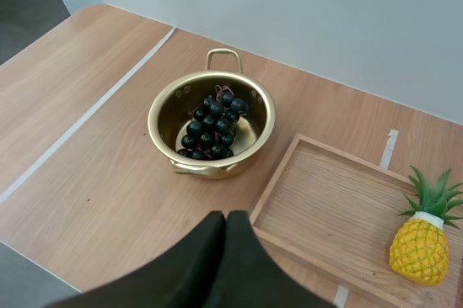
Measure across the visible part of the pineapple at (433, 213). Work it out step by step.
Real size ≈ 12.8 cm
Opposite edges: (415, 282), (445, 172)
Apparent size = √((445 - 415)² + (282 - 172)²) = 114 px
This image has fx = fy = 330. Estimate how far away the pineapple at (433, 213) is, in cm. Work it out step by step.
Depth = focal length · real size / apparent size = 330 · 12.8 / 114 = 37.1 cm
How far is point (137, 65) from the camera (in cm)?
58.6
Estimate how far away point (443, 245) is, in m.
0.34
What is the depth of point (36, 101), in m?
0.53
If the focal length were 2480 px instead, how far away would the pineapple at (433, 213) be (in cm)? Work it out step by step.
Depth = focal length · real size / apparent size = 2480 · 12.8 / 114 = 278.5 cm
